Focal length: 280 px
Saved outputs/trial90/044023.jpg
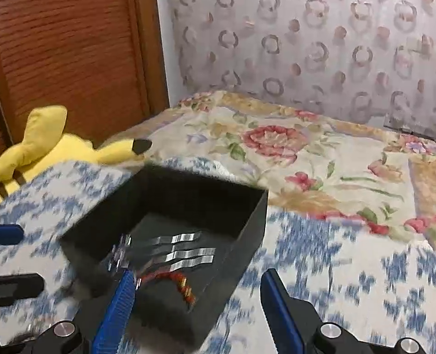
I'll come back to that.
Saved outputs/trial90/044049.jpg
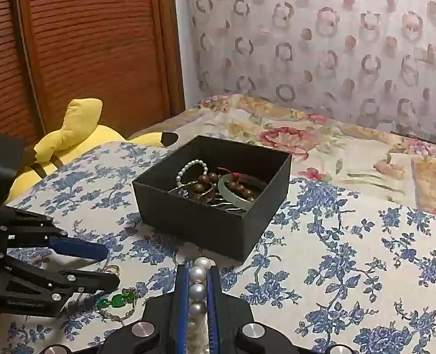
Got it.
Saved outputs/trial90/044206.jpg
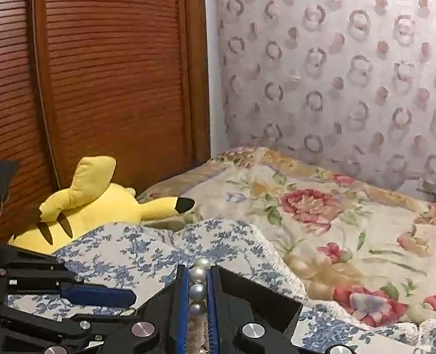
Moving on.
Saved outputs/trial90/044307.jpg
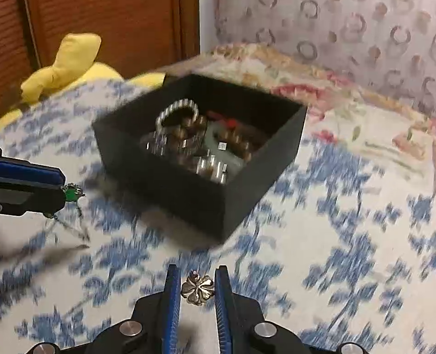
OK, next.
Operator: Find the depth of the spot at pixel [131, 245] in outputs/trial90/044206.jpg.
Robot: 42.5 centimeters
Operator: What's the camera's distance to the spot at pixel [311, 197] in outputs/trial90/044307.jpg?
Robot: 22.3 centimeters
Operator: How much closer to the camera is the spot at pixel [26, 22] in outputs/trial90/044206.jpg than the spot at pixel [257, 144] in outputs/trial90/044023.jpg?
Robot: 41.3 centimeters
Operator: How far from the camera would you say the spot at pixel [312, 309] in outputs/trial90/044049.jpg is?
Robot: 20.3 centimeters
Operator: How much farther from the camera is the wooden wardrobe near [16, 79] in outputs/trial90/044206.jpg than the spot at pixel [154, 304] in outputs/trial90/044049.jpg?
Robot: 58.5 centimeters
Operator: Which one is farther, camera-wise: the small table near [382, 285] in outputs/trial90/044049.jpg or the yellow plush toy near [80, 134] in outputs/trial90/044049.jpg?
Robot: the yellow plush toy
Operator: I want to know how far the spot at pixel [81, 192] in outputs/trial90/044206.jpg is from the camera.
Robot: 65.2 centimeters
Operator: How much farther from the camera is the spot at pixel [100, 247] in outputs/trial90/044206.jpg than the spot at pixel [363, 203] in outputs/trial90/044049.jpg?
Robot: 10.2 centimeters
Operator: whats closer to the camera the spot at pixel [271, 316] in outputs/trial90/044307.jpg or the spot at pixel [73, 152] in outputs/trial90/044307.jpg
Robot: the spot at pixel [271, 316] in outputs/trial90/044307.jpg
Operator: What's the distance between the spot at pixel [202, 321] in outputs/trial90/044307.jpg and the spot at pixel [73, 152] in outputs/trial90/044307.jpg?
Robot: 21.9 centimeters
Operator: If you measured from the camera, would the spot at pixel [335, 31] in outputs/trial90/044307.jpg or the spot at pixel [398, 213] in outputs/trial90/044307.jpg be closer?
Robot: the spot at pixel [398, 213] in outputs/trial90/044307.jpg
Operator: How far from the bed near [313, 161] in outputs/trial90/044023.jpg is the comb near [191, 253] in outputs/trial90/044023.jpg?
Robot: 78.3 centimeters
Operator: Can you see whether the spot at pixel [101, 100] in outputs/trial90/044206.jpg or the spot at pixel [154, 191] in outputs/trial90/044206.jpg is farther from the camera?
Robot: the spot at pixel [154, 191] in outputs/trial90/044206.jpg
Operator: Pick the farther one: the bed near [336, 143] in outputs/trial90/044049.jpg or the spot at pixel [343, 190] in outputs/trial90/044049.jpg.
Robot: the bed near [336, 143] in outputs/trial90/044049.jpg
